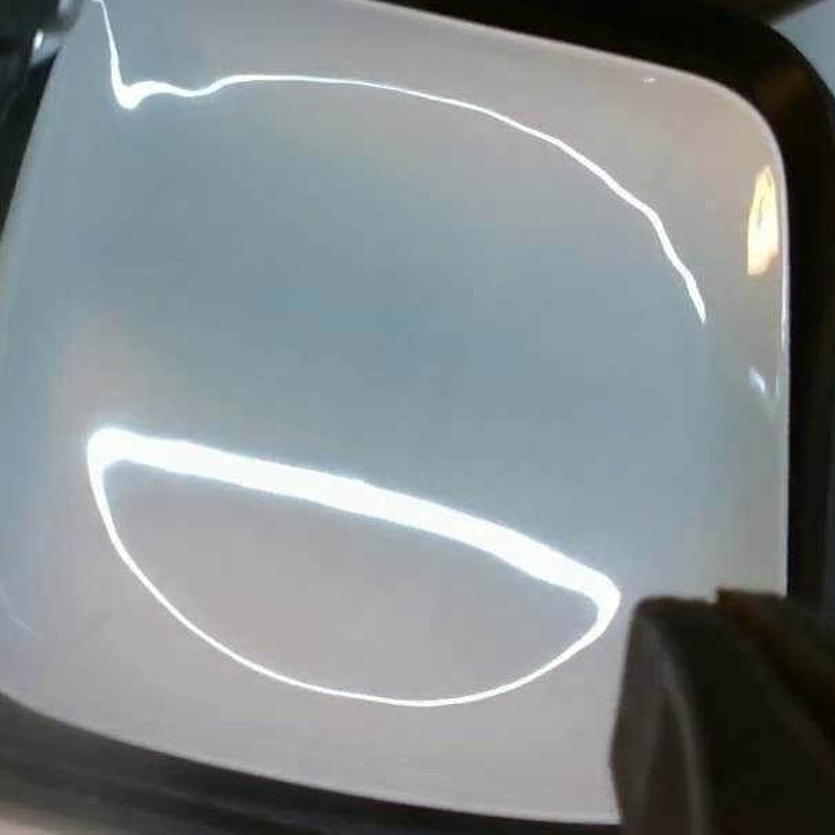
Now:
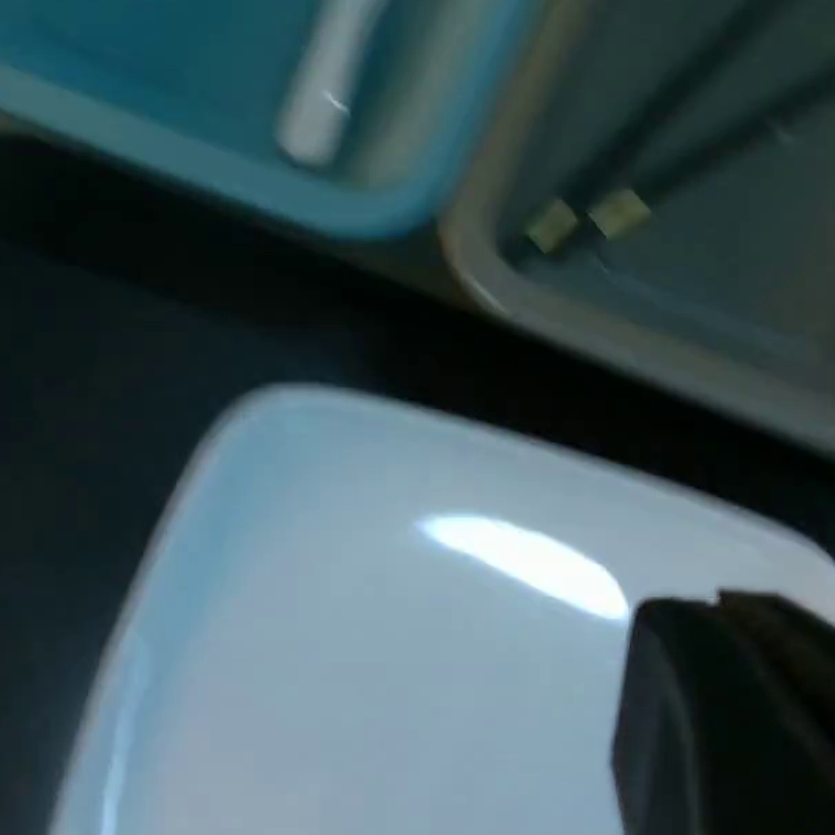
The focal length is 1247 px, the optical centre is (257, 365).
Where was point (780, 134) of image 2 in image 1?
out of view
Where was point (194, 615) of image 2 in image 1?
[91, 240]
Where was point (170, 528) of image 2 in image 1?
[53, 146]
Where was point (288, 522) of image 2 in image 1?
[184, 141]
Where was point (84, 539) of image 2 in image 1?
out of view
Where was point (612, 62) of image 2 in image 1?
out of view
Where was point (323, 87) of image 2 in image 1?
out of view
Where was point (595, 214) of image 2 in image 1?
out of view
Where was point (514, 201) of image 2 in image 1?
out of view
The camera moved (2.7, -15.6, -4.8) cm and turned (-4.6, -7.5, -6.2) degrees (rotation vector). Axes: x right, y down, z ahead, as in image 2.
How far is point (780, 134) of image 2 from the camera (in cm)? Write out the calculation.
Same point in image 1: out of view, so can't triangulate
Depth ≈ 47.2 cm
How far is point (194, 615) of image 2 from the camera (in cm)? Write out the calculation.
Same point in image 1: (91, 240)
Lens distortion: small
With the camera's turn undone = (91, 240) rotated by (4.6, 7.5, 6.2) degrees = (274, 131)
Shift in y = 131 - 615 = -484 px
Pixels from centre = 131 - 365 = -234 px
Depth = (focal length · move down - pixels from centre · move ahead) / shift = (1247 · (-15.6) - (-234) · (-4.8)) / (-484) = (-19453.2 - 1123.2) / (-484) = -20576.4 / (-484) = 42.5 cm
